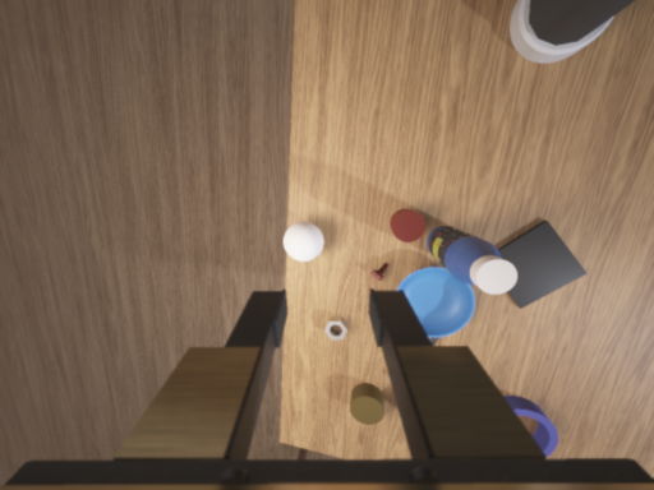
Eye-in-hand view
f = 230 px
The nut near (332, 331) is at a depth of fifteen inches.
In camera coordinates, the bowl near (440, 300) has a depth of fourteen inches.
For the bottle near (471, 259) versus the ball near (303, 241), closer to the camera is the bottle.
The tile near (539, 264) appears at a camera distance of twelve inches.
Seen from the camera, the bolt near (380, 272) lies at a depth of thirteen inches.
Depth comparison of the cylinder near (408, 225) and the point at (185, 128): the farther is the point at (185, 128).
In the depth comparison of the point at (250, 17) and the point at (337, 294), the closer one is the point at (337, 294).
From the lens, the point at (643, 314) is about twelve inches away.
